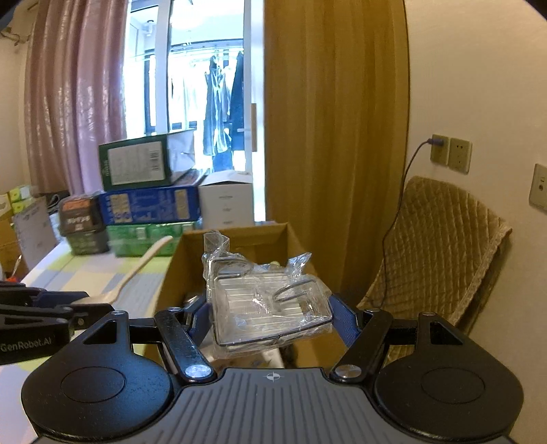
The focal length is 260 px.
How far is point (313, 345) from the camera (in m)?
0.367
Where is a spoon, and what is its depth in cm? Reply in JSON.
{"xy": [107, 298], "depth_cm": 18.2}
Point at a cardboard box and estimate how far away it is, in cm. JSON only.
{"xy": [225, 191], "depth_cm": 59.6}
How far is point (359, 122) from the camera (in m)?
0.727
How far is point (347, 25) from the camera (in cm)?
57.6
